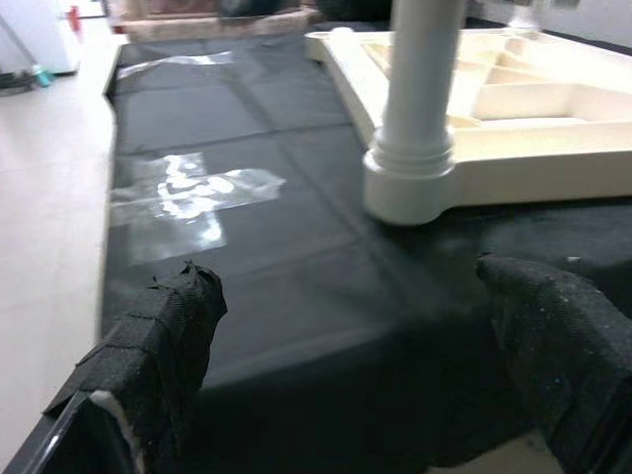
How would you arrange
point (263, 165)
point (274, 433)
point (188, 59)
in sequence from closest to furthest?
point (274, 433), point (263, 165), point (188, 59)

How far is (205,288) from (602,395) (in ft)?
0.242

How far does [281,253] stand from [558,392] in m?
0.188

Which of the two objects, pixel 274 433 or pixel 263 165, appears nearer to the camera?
pixel 274 433

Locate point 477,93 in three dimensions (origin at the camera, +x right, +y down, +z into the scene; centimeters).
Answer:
(16.3, -14.5, 41.9)

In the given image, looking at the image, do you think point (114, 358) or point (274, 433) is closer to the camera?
point (114, 358)

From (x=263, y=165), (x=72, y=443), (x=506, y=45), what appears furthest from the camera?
(x=506, y=45)

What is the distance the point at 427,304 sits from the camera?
0.686 ft

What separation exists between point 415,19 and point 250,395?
0.661ft

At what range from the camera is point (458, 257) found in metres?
0.242

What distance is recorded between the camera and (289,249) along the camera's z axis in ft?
0.826

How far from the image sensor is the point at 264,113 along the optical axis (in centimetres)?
45.4

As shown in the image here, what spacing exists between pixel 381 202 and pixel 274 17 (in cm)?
106.3

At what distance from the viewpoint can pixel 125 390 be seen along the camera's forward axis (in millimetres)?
61

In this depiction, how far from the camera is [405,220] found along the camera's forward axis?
0.894ft

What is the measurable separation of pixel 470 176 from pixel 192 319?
24.1cm

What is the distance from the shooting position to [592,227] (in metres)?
0.264

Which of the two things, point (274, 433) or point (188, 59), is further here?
point (188, 59)

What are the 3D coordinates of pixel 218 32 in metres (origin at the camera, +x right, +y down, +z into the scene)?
(-0.259, -0.547, 1.122)

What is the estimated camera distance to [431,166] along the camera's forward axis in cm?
25.7

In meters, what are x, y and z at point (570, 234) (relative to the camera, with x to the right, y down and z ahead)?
(0.159, -0.001, 0.258)

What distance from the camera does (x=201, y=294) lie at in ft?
0.289

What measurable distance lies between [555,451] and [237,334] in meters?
0.145
